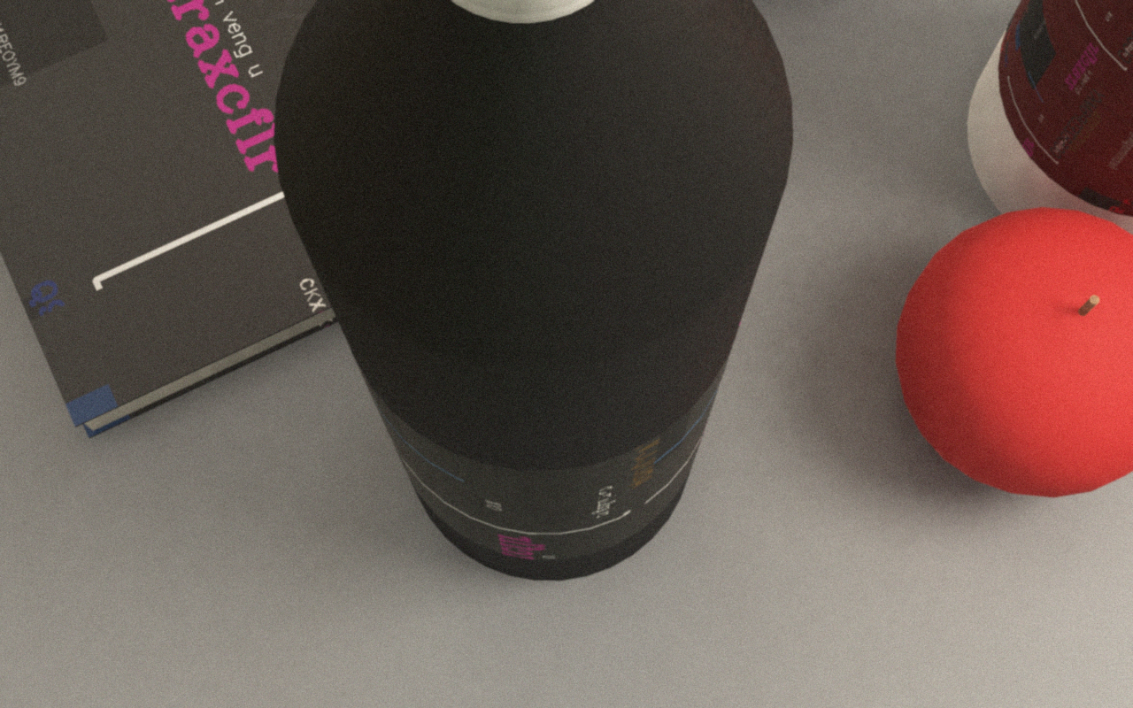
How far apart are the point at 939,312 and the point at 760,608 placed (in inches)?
4.12

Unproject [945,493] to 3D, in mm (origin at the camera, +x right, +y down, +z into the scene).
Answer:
(115, 42, 494)

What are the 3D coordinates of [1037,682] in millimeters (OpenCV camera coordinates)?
(138, 96, 478)

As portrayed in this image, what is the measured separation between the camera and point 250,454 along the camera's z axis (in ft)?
1.633

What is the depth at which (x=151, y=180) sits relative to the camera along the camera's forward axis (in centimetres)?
50.6

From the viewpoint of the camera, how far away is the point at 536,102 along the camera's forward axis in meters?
0.225

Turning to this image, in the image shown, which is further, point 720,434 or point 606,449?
point 720,434

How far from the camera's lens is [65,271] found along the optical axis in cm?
49.8

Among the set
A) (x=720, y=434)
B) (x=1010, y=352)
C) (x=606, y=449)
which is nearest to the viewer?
(x=606, y=449)

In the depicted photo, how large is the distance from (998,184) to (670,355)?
264 mm

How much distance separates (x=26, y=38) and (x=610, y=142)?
13.57 inches

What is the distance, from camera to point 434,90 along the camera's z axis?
22.9 centimetres

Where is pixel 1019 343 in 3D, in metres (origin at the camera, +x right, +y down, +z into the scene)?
(0.120, -0.003, 0.431)

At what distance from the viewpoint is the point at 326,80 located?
25.3 cm

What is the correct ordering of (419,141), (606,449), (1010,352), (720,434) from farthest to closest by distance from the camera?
(720,434)
(1010,352)
(606,449)
(419,141)

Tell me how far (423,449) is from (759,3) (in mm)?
249

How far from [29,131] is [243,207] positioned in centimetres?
7.3

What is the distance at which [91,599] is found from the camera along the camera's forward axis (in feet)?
1.592

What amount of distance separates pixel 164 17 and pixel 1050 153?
0.278 metres

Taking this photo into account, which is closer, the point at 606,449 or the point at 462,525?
the point at 606,449

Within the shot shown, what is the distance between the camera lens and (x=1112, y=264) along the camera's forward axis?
43.6 cm

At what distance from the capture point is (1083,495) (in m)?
0.494

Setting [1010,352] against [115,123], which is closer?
[1010,352]
